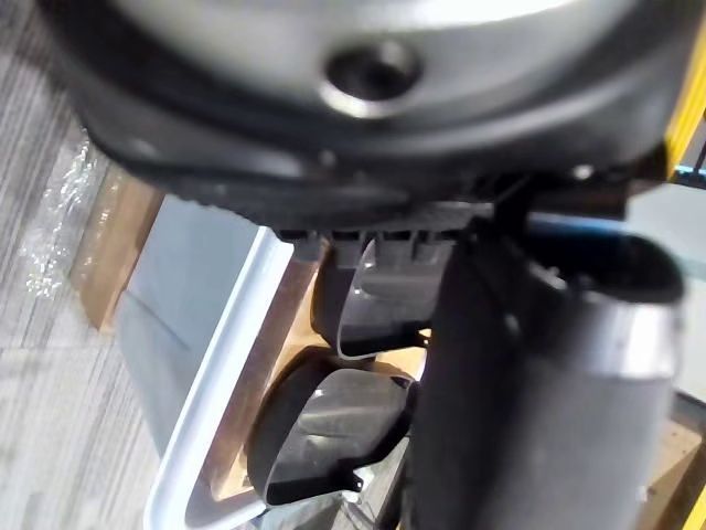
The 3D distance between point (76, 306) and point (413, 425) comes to 837 millimeters.
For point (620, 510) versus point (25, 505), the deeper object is point (25, 505).
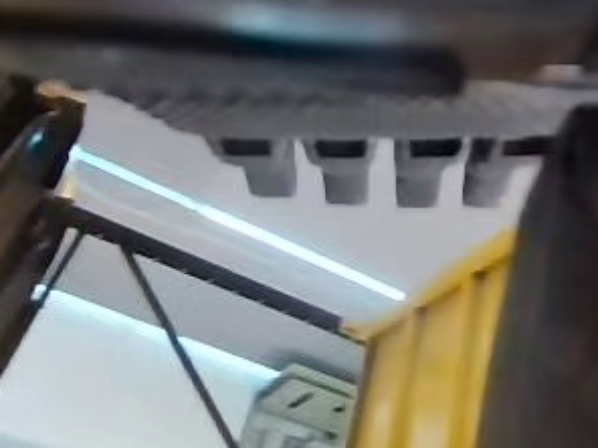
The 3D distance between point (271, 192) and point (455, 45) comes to 82 millimeters.
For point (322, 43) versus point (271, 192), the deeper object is point (271, 192).
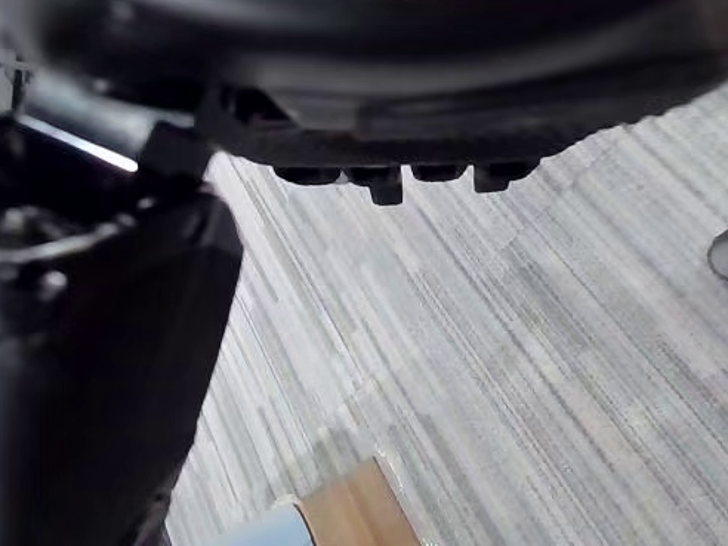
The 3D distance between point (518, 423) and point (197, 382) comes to 793 millimeters.
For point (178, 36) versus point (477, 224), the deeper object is point (477, 224).
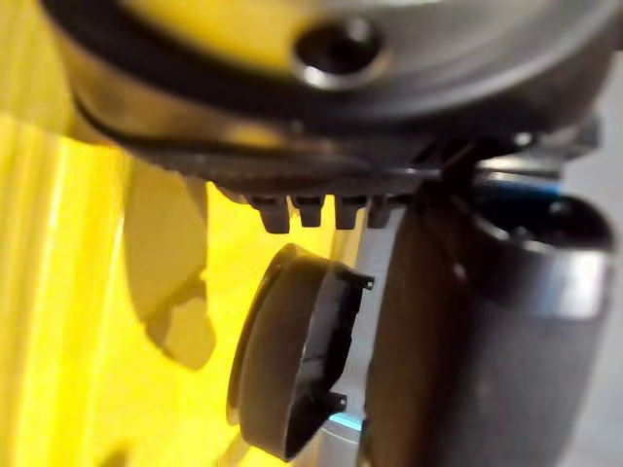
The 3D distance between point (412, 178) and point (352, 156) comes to 15 millimeters.
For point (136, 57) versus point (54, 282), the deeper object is point (54, 282).
